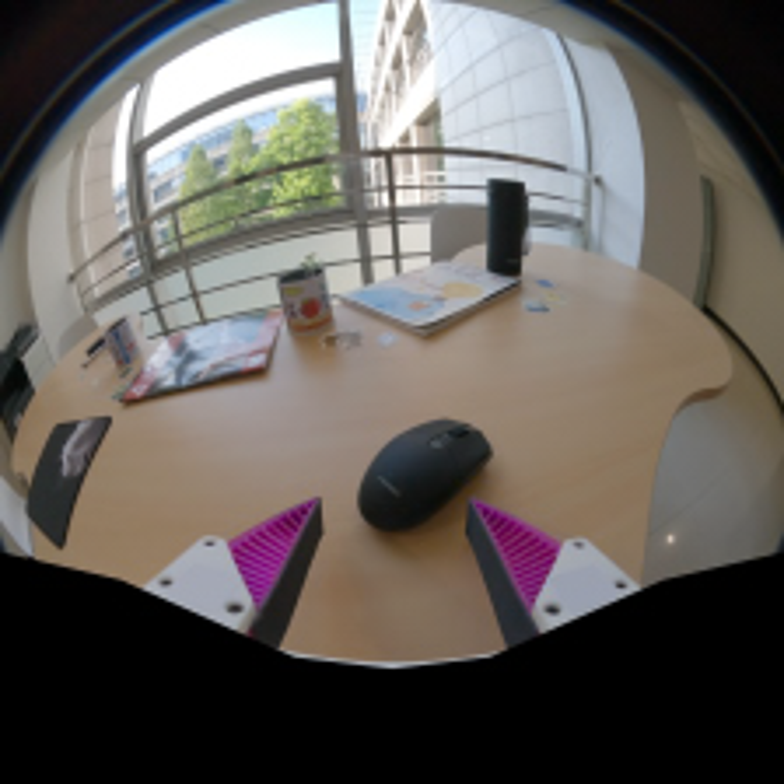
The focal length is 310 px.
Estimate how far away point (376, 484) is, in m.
0.193
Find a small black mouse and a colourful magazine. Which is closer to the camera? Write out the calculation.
Small black mouse: pixel (421, 467), depth ≈ 19.8 cm
Colourful magazine: pixel (239, 344), depth ≈ 41.6 cm
Comparison: 19.8 < 41.6
Answer: small black mouse
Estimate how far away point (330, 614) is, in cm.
14.9
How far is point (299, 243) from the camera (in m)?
1.572
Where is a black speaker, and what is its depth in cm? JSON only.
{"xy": [509, 201], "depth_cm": 49.0}
